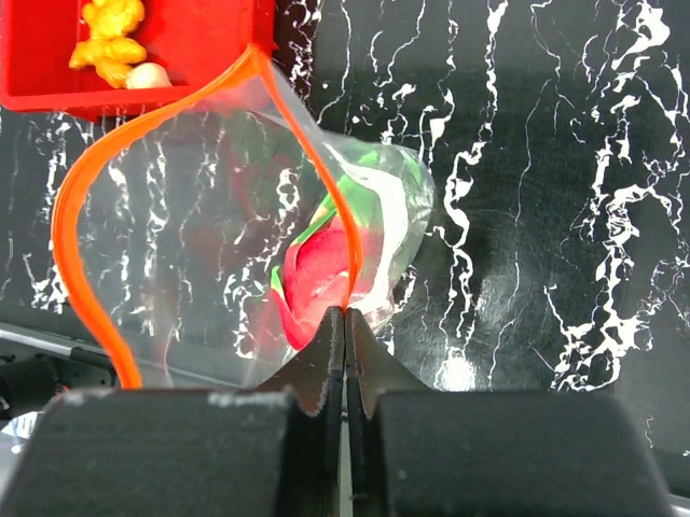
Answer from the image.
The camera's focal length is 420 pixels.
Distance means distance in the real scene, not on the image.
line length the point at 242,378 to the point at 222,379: 0.9 inches.
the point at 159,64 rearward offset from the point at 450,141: 2.9 inches.
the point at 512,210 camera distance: 14.8 inches.
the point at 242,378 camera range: 17.5 inches.
